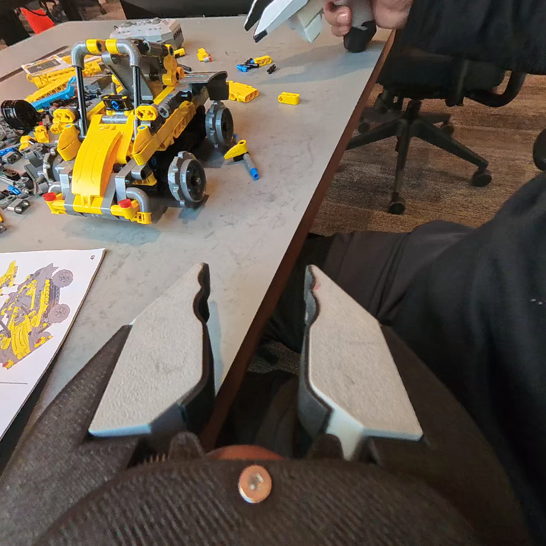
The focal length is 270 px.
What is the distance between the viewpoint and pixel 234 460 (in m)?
0.050

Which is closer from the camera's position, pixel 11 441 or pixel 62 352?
pixel 11 441

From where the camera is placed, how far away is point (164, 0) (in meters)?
0.610

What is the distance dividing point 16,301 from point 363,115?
1.707 metres

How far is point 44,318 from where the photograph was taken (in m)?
0.167

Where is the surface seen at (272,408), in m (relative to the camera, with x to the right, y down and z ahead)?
(-0.001, 0.122, 0.236)

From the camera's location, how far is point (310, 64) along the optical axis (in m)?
0.383

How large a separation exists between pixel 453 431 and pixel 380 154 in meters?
1.573

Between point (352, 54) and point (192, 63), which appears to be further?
point (192, 63)

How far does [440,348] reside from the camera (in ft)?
0.570

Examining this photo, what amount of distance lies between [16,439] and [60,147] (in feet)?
0.635

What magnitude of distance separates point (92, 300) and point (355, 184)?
130.4 centimetres

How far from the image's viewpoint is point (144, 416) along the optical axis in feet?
0.199

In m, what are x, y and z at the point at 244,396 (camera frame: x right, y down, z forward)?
(-0.029, 0.123, 0.261)

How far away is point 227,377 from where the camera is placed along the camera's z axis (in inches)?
5.54

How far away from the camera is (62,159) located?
0.219 m

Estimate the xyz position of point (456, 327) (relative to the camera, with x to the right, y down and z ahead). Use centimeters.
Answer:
(10.6, 3.3, 16.4)

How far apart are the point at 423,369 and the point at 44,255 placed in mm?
251

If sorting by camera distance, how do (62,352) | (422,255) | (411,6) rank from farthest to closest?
(411,6) → (422,255) → (62,352)

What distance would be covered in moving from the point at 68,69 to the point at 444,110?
1.828 m

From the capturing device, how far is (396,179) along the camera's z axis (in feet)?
3.791

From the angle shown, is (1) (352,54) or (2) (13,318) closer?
(2) (13,318)

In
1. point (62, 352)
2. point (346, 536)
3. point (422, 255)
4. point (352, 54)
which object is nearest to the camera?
point (346, 536)
